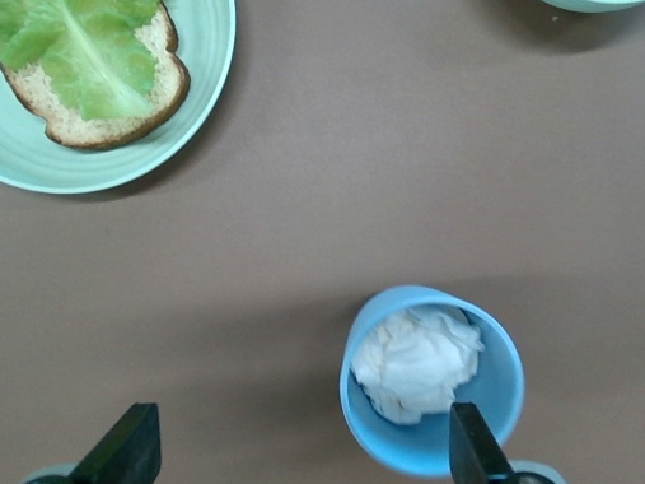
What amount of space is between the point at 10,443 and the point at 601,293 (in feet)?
1.278

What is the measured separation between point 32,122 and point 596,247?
0.359 metres

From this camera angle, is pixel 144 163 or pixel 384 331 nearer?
pixel 384 331

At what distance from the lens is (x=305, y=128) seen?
308 millimetres

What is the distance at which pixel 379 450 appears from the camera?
0.224 m

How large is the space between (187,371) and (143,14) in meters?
0.219

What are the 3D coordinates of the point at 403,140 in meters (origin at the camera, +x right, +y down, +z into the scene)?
(0.051, -0.064, 0.306)

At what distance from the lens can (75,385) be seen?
1.051 feet

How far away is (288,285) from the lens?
1.028 ft

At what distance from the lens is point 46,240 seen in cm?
31.6

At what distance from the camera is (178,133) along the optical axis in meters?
0.298

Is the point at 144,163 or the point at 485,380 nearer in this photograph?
the point at 485,380

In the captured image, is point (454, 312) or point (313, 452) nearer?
point (454, 312)

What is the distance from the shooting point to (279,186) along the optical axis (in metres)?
0.310

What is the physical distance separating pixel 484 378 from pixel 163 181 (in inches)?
8.69

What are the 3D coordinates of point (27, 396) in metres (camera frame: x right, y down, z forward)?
(-0.189, 0.099, 0.322)

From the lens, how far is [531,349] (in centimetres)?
31.1
